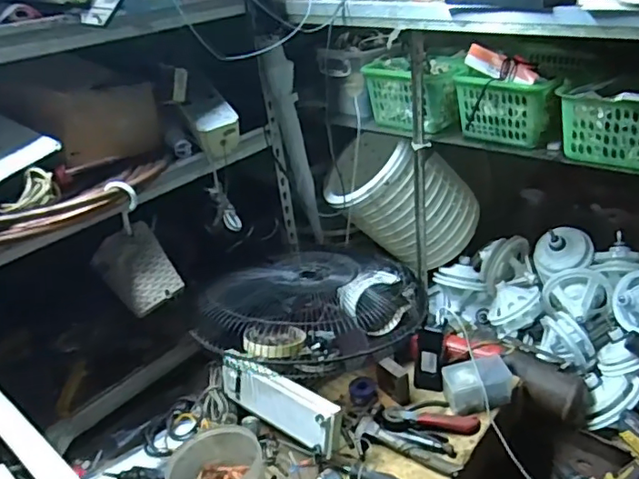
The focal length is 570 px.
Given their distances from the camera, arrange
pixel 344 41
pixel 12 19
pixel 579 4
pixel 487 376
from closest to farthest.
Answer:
pixel 579 4
pixel 12 19
pixel 487 376
pixel 344 41

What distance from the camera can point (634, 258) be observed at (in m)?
1.268

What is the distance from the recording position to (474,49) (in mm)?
1078

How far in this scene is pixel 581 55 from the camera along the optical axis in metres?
1.051

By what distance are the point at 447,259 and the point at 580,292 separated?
34.2 cm

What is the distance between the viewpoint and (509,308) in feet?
4.463

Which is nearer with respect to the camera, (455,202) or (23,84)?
(23,84)

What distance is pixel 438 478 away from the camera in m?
0.997

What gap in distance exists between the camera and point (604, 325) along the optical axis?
1.288 metres

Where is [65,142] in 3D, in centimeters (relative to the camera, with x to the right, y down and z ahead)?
(-42.6, -16.7, 103.2)

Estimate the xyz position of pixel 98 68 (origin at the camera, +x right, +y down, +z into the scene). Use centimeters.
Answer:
(-38.6, -30.5, 106.2)

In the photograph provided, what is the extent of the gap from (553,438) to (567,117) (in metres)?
0.738

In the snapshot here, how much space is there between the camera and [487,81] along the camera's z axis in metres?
1.049

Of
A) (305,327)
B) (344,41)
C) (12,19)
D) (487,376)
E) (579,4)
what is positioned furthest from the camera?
(344,41)

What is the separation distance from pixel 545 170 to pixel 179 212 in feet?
3.862

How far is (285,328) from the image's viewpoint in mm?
1231

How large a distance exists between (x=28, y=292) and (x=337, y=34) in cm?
88.9

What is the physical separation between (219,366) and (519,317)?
711mm

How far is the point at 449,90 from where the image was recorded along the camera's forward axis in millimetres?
1163

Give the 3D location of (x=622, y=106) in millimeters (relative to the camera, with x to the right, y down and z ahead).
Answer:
(505, -221, 888)

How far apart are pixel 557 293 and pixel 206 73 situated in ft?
3.129

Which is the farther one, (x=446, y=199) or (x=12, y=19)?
(x=446, y=199)
